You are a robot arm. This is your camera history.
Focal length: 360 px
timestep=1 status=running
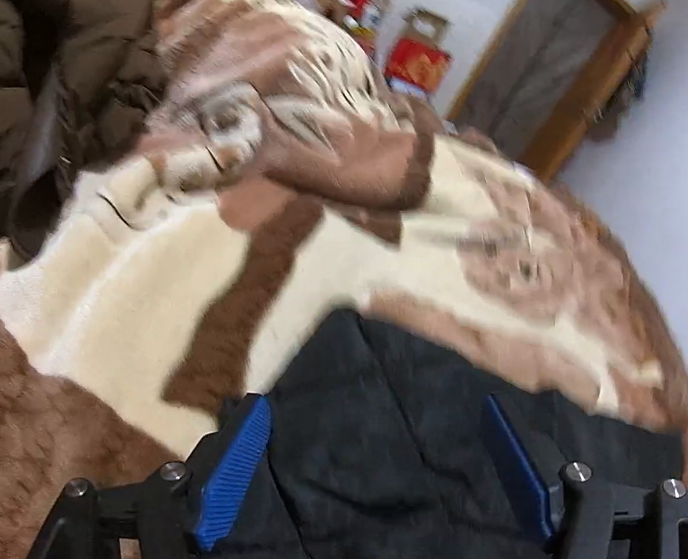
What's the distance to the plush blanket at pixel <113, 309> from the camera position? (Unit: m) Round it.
About 0.29 m from the camera.

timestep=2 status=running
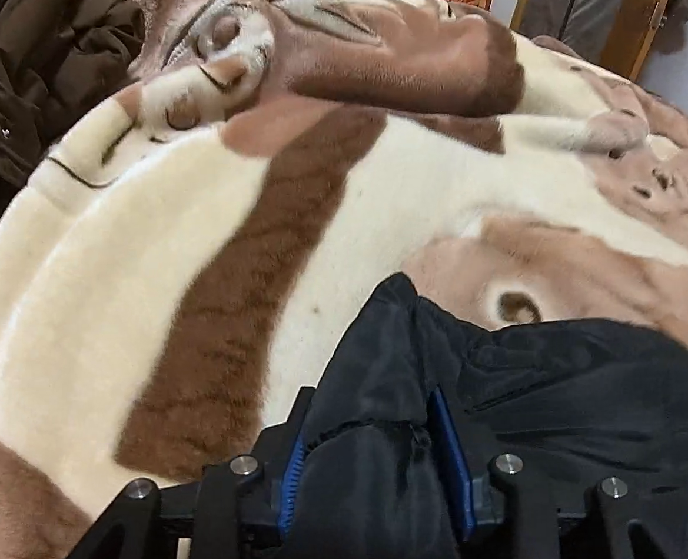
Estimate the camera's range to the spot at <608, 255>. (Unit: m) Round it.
Approximately 0.23 m.

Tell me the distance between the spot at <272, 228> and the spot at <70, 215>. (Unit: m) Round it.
Close to 0.16 m.

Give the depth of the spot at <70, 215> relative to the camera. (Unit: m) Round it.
About 0.21 m from the camera.

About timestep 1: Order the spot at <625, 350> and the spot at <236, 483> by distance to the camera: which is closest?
Looks like the spot at <236, 483>.

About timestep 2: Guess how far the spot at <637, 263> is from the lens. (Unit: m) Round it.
Maybe 0.23 m.

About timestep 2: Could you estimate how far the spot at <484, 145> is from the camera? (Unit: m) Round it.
0.32 m.

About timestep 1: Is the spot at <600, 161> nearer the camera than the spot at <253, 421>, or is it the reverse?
Closer: the spot at <253, 421>

